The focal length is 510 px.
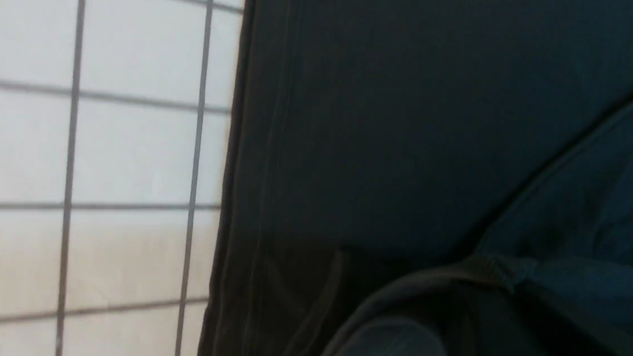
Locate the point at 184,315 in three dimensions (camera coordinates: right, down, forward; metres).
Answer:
(-0.057, 0.060, 0.219)

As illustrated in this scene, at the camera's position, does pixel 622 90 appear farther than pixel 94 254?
Yes

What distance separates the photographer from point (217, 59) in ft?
0.692

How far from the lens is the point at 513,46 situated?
0.953 feet

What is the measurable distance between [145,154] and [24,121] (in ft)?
0.141

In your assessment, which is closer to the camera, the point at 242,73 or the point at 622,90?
the point at 242,73

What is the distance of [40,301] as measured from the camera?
0.188 metres

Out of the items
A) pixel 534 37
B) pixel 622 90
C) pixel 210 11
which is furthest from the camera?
pixel 622 90

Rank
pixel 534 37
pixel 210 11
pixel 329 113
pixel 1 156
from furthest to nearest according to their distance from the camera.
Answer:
pixel 534 37 > pixel 329 113 > pixel 210 11 > pixel 1 156

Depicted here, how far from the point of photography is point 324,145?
0.791ft

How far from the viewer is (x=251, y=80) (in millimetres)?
218

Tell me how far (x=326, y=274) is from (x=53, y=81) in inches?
5.76

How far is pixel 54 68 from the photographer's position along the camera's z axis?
18.1cm

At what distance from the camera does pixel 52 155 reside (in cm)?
18.4

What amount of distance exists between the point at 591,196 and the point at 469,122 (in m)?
0.108

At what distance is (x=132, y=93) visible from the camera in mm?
195

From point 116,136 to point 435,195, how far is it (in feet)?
0.546

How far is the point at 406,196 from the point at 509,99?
8.8 cm

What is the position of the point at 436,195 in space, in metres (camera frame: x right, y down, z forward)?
(0.065, 0.009, 0.278)

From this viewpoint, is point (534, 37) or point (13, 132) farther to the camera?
point (534, 37)

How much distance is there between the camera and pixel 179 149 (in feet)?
0.681

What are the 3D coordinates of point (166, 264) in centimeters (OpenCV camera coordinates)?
(-6.3, 3.6, 21.1)

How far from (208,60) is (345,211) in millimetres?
98
